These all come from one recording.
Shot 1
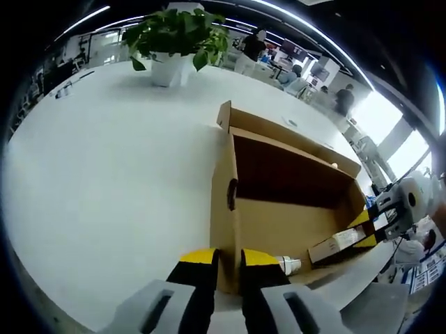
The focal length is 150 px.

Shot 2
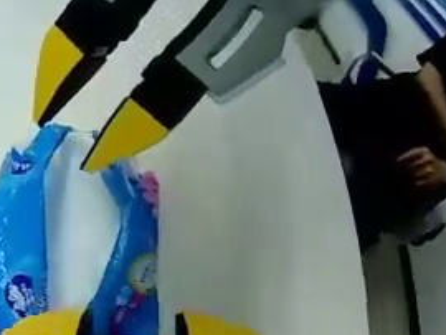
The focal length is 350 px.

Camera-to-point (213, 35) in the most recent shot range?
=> ~11.7 centimeters.
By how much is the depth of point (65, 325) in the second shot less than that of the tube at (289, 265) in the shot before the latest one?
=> 6.4 centimeters.
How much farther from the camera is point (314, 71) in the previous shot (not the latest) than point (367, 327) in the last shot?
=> 195.0 centimeters.
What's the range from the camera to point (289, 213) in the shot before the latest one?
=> ~23.6 centimeters.
